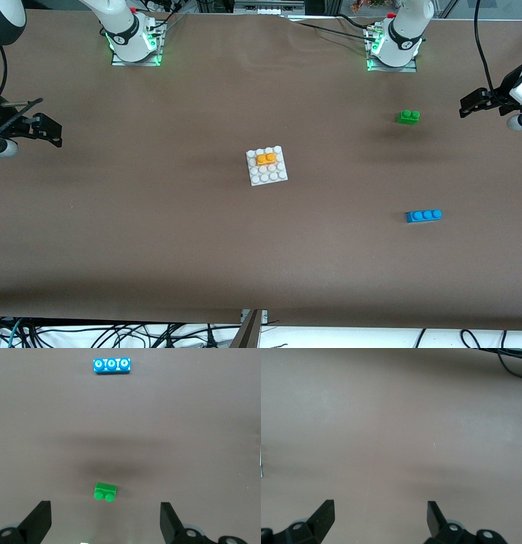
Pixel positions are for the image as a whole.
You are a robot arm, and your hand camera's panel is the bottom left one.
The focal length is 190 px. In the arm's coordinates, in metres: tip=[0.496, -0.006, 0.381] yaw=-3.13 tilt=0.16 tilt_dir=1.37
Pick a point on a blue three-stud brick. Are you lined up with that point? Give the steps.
Blue three-stud brick: at (112, 365)
Spot straight below the gripper: (118, 424)
Error right in the image ≈ -0.012 m
Error up in the image ≈ 0.159 m
Image right, in the arm's axes = (cos(yaw), sin(yaw)) = (cos(-3.13), sin(-3.13)) = (-1.000, -0.012)
Image up, in the arm's axes = (-sin(yaw), cos(yaw)) = (0.012, -1.000)
Move = error right * image right + error up * image up = -0.012 * (-1.000, -0.012) + 0.159 * (0.012, -1.000) = (0.014, -0.159) m
Goal = tip + move = (0.496, -0.006) + (0.014, -0.159) = (0.510, -0.165) m
Length of the move = sqrt(0.014^2 + (-0.159)^2) = 0.160 m
Lined up (within 0.02 m)? 0.160 >= 0.02, so no
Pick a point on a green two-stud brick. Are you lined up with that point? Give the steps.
Green two-stud brick: at (106, 492)
Spot straight below the gripper: (118, 424)
Error right in the image ≈ -0.040 m
Error up in the image ≈ -0.194 m
Image right, in the arm's axes = (cos(yaw), sin(yaw)) = (cos(-3.13), sin(-3.13)) = (-1.000, -0.012)
Image up, in the arm's axes = (-sin(yaw), cos(yaw)) = (0.012, -1.000)
Move = error right * image right + error up * image up = -0.040 * (-1.000, -0.012) + (-0.194) * (0.012, -1.000) = (0.038, 0.194) m
Goal = tip + move = (0.496, -0.006) + (0.038, 0.194) = (0.534, 0.188) m
Length of the move = sqrt(0.038^2 + 0.194^2) = 0.198 m
Lined up (within 0.02 m)? 0.198 >= 0.02, so no
